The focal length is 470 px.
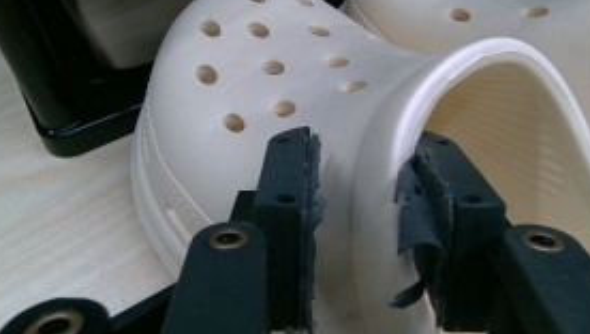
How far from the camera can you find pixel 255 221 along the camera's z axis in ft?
0.257

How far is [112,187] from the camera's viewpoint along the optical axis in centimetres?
20.2

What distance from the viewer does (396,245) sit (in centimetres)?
8.0

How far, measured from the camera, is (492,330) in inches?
2.96

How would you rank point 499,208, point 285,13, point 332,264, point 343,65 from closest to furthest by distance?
point 499,208 → point 332,264 → point 343,65 → point 285,13

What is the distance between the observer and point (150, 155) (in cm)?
16.4

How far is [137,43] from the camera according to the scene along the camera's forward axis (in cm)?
26.2

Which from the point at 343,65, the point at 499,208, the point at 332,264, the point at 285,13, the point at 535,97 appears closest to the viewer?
the point at 499,208

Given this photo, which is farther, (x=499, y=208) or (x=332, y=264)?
(x=332, y=264)

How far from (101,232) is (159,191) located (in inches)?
1.71

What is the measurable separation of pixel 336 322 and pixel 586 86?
100mm

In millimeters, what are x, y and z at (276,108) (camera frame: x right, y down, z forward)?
(-5, -18, 139)

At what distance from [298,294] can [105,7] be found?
0.262 m

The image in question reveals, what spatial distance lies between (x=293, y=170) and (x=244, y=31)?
97mm

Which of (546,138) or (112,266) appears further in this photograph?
(112,266)

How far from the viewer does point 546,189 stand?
0.436ft

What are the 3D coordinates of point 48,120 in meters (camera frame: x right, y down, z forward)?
(-0.104, -0.020, 0.200)

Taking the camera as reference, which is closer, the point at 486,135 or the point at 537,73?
the point at 537,73

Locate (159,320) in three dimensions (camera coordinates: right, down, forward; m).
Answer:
(-0.020, 0.022, 0.070)

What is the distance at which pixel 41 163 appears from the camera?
21.0cm

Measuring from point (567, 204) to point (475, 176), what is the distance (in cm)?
6.8

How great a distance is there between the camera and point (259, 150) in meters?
0.127
